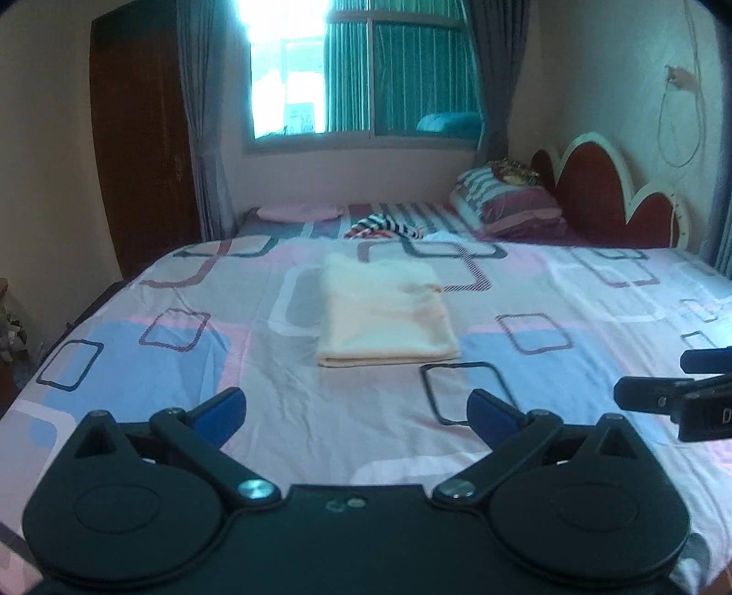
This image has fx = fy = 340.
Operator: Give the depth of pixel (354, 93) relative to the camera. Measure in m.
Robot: 1.886 m.
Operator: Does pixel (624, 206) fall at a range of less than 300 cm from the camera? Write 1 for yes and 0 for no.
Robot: 1
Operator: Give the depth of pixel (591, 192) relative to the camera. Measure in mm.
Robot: 1410 mm.
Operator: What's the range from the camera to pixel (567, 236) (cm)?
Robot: 156.5 cm.
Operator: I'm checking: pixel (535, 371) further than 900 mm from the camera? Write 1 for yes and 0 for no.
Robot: 0
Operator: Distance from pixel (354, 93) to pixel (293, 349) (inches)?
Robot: 82.5 in.
